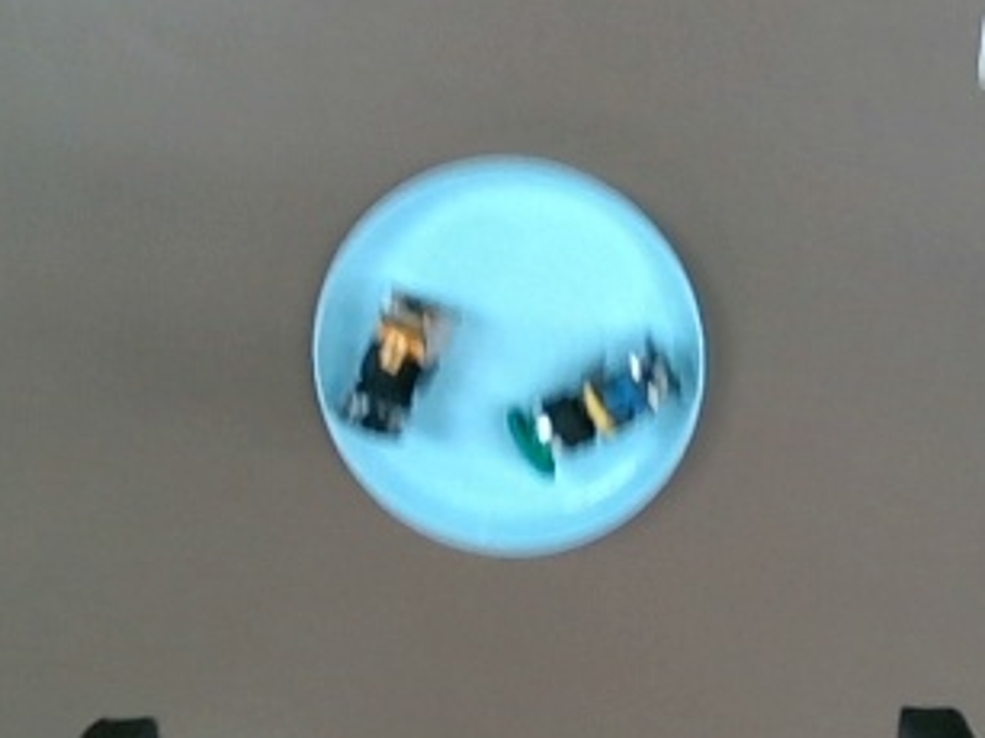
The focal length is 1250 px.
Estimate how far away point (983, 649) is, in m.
0.604
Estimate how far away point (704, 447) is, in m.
0.600
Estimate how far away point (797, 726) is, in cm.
61.6
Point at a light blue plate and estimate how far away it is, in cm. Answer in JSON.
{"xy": [547, 261], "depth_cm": 59.1}
